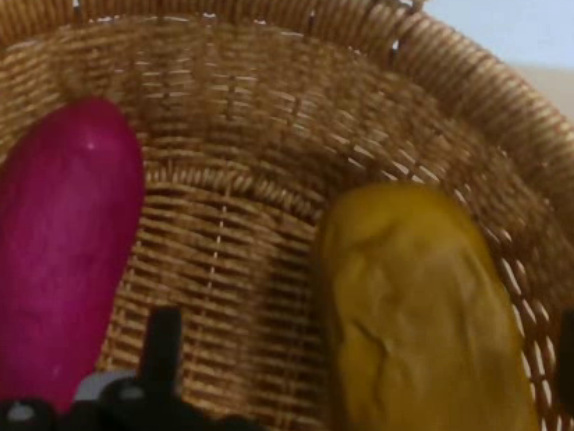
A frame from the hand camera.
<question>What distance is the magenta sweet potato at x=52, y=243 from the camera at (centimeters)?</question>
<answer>Looks like 23.4 centimeters.</answer>
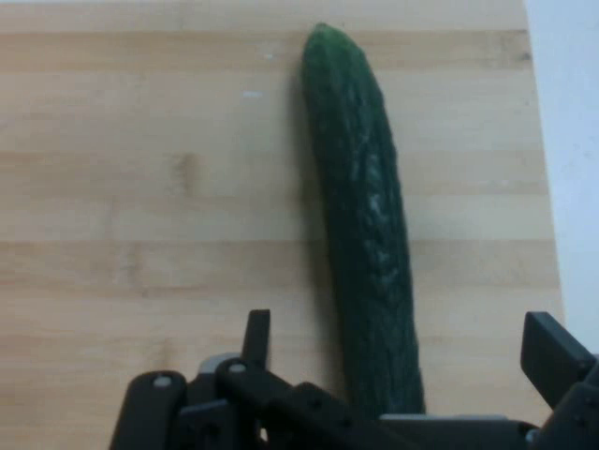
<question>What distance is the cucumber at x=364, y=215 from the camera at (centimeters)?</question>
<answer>Looks like 25.4 centimeters.</answer>
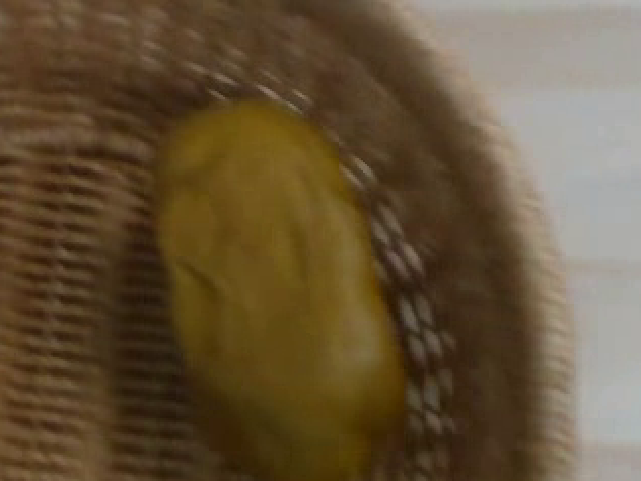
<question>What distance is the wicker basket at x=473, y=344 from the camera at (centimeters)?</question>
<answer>Looks like 26.9 centimeters.</answer>
